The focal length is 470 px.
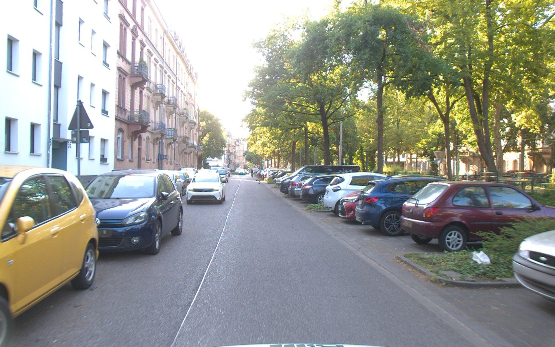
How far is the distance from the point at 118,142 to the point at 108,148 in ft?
14.2

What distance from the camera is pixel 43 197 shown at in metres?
5.79

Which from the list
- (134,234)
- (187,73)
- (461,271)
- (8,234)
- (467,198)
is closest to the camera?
(8,234)

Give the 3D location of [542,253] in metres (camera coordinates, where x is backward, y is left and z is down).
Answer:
(-5.36, -2.99, 0.91)

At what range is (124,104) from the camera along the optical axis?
35529 millimetres

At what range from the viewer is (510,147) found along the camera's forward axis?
67455mm

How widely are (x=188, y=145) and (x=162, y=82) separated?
17.1m

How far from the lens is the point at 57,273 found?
4856 millimetres

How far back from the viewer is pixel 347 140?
64877mm

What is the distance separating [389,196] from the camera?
1189 centimetres

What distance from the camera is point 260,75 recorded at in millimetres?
30830

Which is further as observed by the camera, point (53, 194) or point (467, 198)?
point (467, 198)

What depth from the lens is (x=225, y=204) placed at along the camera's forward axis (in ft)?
73.7

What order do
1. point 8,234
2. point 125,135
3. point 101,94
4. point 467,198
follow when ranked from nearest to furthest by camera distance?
point 8,234 < point 467,198 < point 101,94 < point 125,135

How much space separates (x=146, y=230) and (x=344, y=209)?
813cm

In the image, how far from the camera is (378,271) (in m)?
7.57

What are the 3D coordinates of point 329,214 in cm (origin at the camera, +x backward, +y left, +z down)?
(-1811, -185, 161)

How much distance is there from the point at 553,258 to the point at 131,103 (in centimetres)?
3701

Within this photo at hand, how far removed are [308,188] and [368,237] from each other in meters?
10.5

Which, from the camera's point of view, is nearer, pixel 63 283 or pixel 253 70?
pixel 63 283

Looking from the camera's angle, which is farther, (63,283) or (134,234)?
(134,234)

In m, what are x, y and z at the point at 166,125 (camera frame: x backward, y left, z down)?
(-54.11, 13.43, -4.98)

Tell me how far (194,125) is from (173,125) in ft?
54.7
